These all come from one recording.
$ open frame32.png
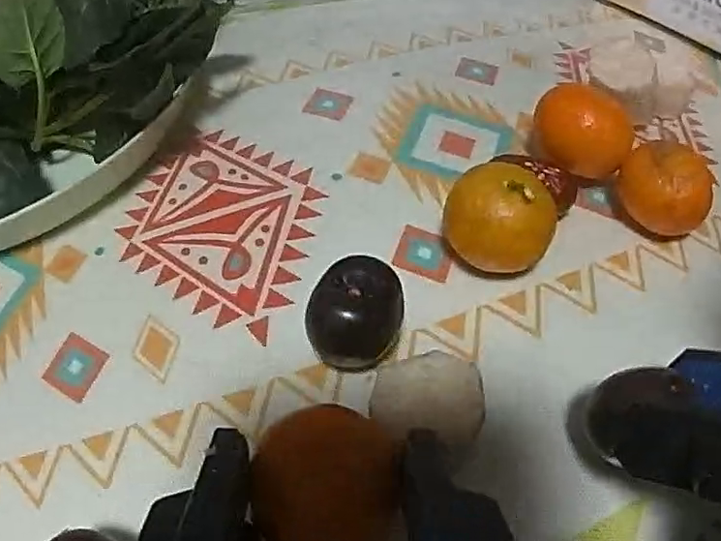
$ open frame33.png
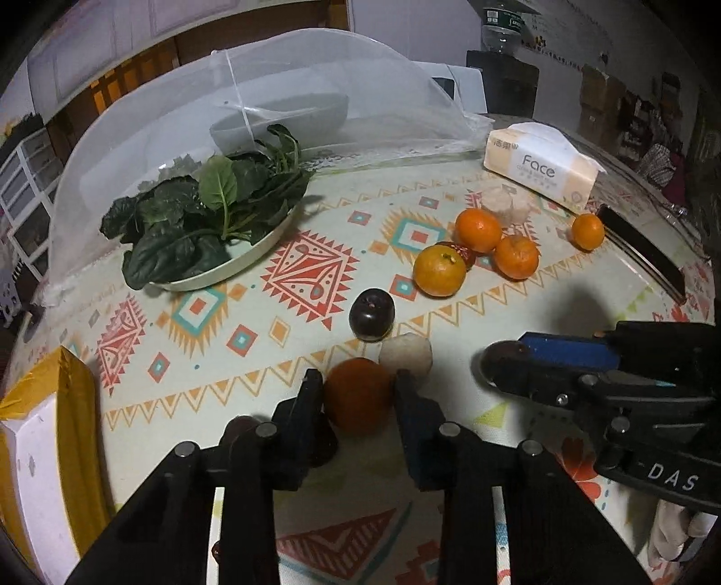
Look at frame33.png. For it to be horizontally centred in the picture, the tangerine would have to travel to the left.
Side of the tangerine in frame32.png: right.
